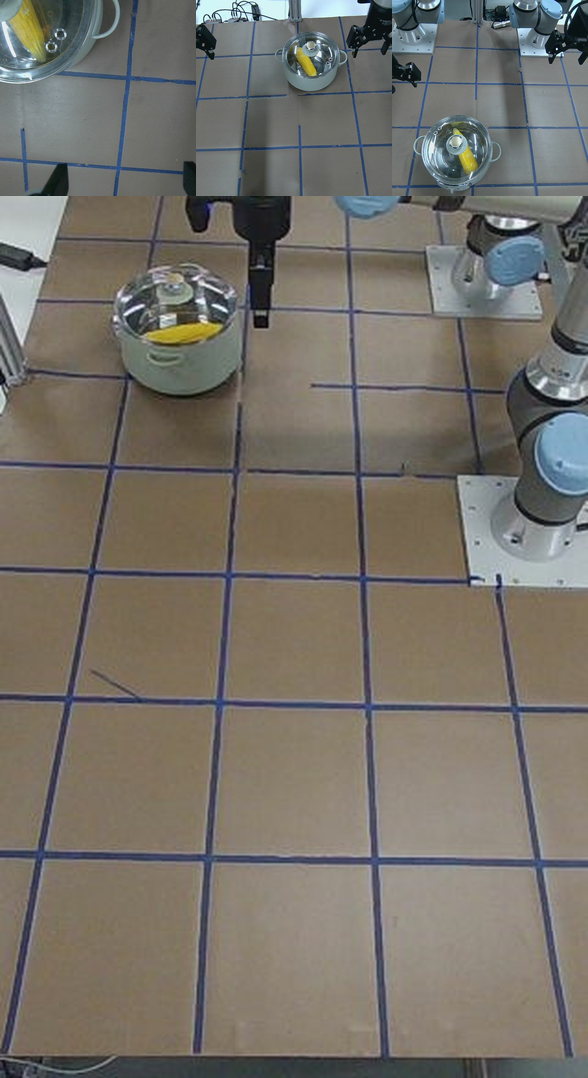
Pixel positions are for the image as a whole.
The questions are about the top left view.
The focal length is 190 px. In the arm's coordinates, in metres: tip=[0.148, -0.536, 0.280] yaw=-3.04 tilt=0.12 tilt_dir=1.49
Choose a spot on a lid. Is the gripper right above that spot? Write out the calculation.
Lid: pixel (3, 61)
Going straight down, the gripper lands at: (118, 95)
Error right in the picture ≈ -0.186 m
Error up in the picture ≈ 0.085 m
Picture right, in the arm's axes = (cos(yaw), sin(yaw)) = (cos(-3.04), sin(-3.04)) = (-0.995, -0.101)
Picture up, in the arm's axes = (-sin(yaw), cos(yaw)) = (0.101, -0.995)
Move = error right × picture right + error up × picture up = -0.186 × (-0.995, -0.101) + 0.085 × (0.101, -0.995) = (0.194, -0.066) m
Target = tip + move = (0.148, -0.536) + (0.194, -0.066) = (0.342, -0.602) m
Distance to move = √(0.194² + (-0.066)²) = 0.205 m
Lined up (within 0.02 m)? 0.205 ≥ 0.02, so no
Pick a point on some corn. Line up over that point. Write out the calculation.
Corn: pixel (29, 30)
Going straight down, the gripper lands at: (118, 95)
Error right in the picture ≈ -0.146 m
Error up in the picture ≈ 0.135 m
Picture right, in the arm's axes = (cos(yaw), sin(yaw)) = (cos(-3.04), sin(-3.04)) = (-0.995, -0.101)
Picture up, in the arm's axes = (-sin(yaw), cos(yaw)) = (0.101, -0.995)
Move = error right × picture right + error up × picture up = -0.146 × (-0.995, -0.101) + 0.135 × (0.101, -0.995) = (0.159, -0.120) m
Target = tip + move = (0.148, -0.536) + (0.159, -0.120) = (0.307, -0.656) m
Distance to move = √(0.159² + (-0.120)²) = 0.199 m
Lined up already (within 0.02 m)? 0.199 ≥ 0.02, so no
